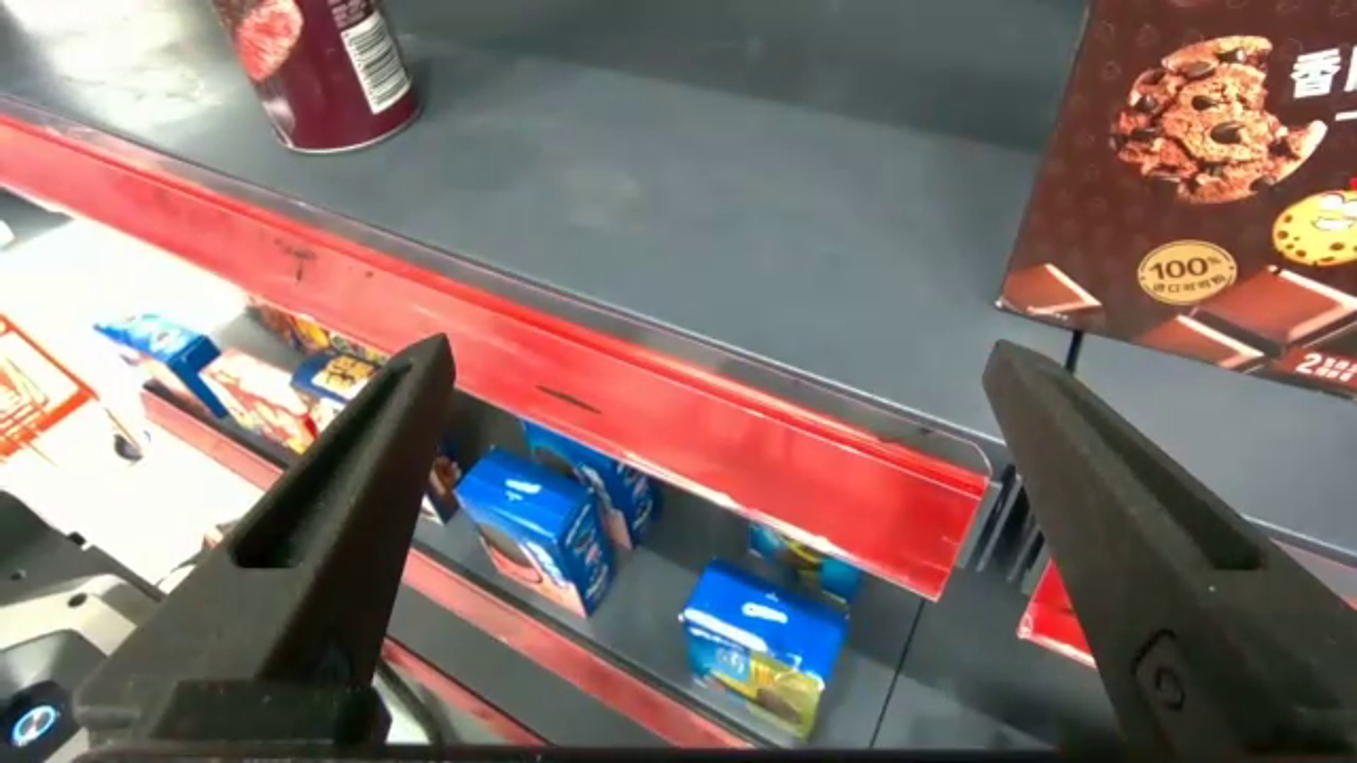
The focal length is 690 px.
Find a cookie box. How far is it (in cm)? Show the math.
Location: (766, 634)
Edges: (681, 615), (830, 677)
Span in pixels = √((830 − 681)² + (677 − 615)²) = 161 px
Actual span ≈ 9.9 cm
Distance from the camera = focal length × actual span ÷ span in pixels = 690 × 9.9 ÷ 161 = 42.4 cm
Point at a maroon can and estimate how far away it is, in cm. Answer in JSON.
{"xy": [319, 49], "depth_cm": 27.2}
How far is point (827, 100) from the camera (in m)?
0.292
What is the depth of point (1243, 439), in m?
0.173
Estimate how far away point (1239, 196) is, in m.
0.157
